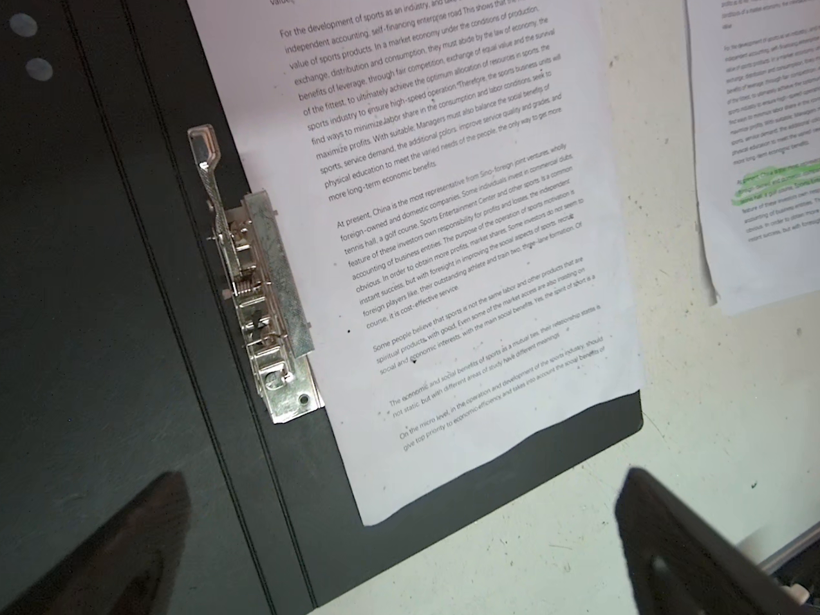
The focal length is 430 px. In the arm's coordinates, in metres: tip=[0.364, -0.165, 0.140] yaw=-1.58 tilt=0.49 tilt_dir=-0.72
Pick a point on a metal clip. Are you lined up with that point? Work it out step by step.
Metal clip: pixel (260, 292)
Spot straight below the gripper: (313, 354)
Error right in the picture ≈ -0.021 m
Error up in the picture ≈ 0.025 m
Picture right, in the arm's axes = (cos(yaw), sin(yaw)) = (cos(-1.58), sin(-1.58)) = (-0.009, -1.000)
Picture up, in the arm's axes = (-sin(yaw), cos(yaw)) = (1.000, -0.009)
Move = error right × picture right + error up × picture up = -0.021 × (-0.009, -1.000) + 0.025 × (1.000, -0.009) = (0.025, 0.021) m
New position = tip + move = (0.364, -0.165) + (0.025, 0.021) = (0.389, -0.144) m
Distance to move = √(0.025² + 0.021²) = 0.033 m
Lined up (within 0.02 m)? 0.033 ≥ 0.02, so no
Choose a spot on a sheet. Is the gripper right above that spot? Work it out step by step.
Sheet: pixel (394, 6)
Spot straight below the gripper: (313, 354)
Error right in the picture ≈ 0.046 m
Error up in the picture ≈ 0.152 m
Picture right, in the arm's axes = (cos(yaw), sin(yaw)) = (cos(-1.58), sin(-1.58)) = (-0.009, -1.000)
Picture up, in the arm's axes = (-sin(yaw), cos(yaw)) = (1.000, -0.009)
Move = error right × picture right + error up × picture up = 0.046 × (-0.009, -1.000) + 0.152 × (1.000, -0.009) = (0.152, -0.047) m
New position = tip + move = (0.364, -0.165) + (0.152, -0.047) = (0.516, -0.212) m
Distance to move = √(0.152² + (-0.047)²) = 0.159 m
Lined up (within 0.02 m)? 0.159 ≥ 0.02, so no
